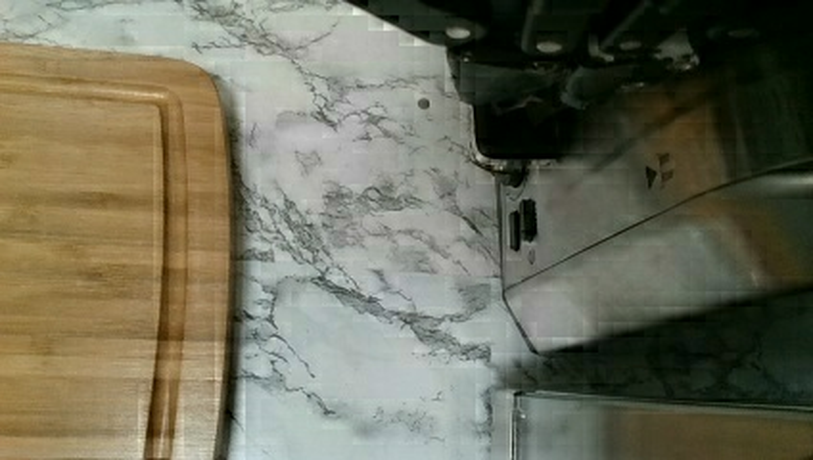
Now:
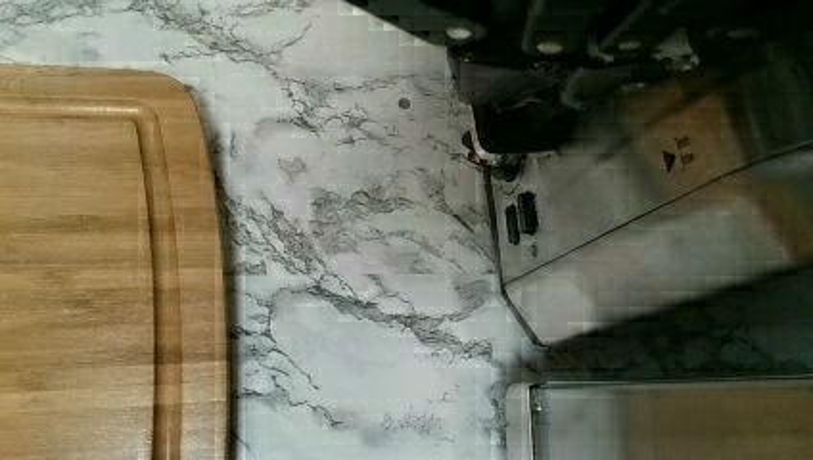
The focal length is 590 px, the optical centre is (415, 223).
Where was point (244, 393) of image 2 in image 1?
[243, 375]
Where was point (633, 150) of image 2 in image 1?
[618, 165]
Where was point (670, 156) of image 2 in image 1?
[651, 172]
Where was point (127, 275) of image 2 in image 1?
[139, 252]
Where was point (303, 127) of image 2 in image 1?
[322, 121]
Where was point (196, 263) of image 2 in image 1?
[205, 246]
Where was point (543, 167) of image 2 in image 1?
[543, 175]
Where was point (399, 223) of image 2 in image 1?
[408, 221]
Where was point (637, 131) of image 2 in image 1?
[626, 144]
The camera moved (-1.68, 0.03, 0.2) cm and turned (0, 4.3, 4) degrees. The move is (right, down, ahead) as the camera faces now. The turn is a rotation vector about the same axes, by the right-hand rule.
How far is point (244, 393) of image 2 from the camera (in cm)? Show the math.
Match in image 1: (243, 375)
Lens distortion: small
Without the rotation = (243, 375) rotated by (0, -4.3, -4) degrees = (205, 392)
Shift in x = 205 - 244 = -39 px
Pixels from centre = 205 - 415 = -210 px
Depth = (focal length * move right - pixels from centre * move ahead) / shift = (590 * (-1.68) - (-210) * 0.2) / (-39) = (-991.2 - (-42)) / (-39) = -949.2 / (-39) = 24.3 cm
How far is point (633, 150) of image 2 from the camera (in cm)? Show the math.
Match in image 1: (618, 165)
Lens distortion: small
Without the rotation = (618, 165) rotated by (0, -4.3, -4) degrees = (565, 154)
Shift in x = 565 - 633 = -68 px
Pixels from centre = 565 - 415 = 150 px
Depth = (focal length * move right - pixels from centre * move ahead) / shift = (590 * (-1.68) - 150 * 0.2) / (-68) = (-991.2 - 30) / (-68) = -1021.2 / (-68) = 15.0 cm
